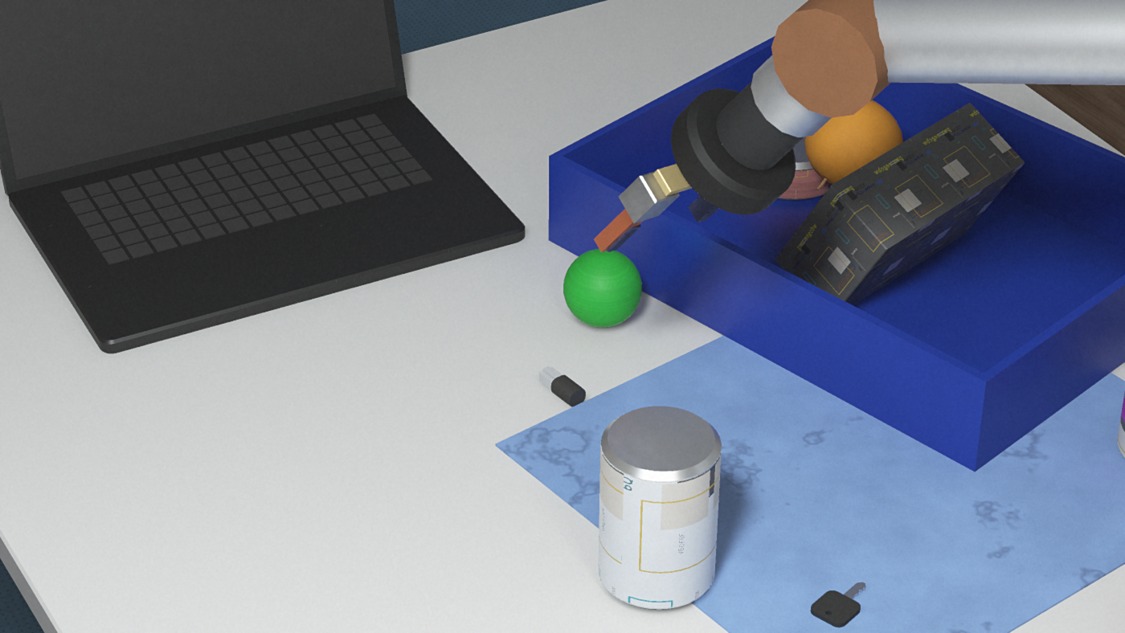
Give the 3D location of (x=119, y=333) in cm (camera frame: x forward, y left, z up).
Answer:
(185.8, 31.5, -1.2)

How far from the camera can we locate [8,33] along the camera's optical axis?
1974mm

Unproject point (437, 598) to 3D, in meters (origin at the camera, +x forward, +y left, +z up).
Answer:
(1.646, 0.079, -0.178)

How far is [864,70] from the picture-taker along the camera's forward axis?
150.4 cm

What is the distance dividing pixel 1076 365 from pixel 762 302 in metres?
0.220

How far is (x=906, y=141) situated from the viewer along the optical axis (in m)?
1.879

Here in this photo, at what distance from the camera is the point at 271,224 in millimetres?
1976

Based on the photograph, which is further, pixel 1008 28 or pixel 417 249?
pixel 417 249

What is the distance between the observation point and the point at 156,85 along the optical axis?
6.685 feet

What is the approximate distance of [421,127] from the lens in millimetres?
2094

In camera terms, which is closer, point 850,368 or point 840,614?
point 840,614

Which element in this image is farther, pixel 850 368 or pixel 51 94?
pixel 51 94

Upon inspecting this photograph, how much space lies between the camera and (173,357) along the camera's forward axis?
73.07 inches

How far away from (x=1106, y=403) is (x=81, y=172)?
0.800 metres

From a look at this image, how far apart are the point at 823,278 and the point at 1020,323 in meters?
0.148

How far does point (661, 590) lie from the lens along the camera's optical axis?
1622mm

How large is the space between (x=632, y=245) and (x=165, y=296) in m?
0.341

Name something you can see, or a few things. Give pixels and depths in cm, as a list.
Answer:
- key (838,606): 163.5 cm
- laptop (224,158): 205.3 cm
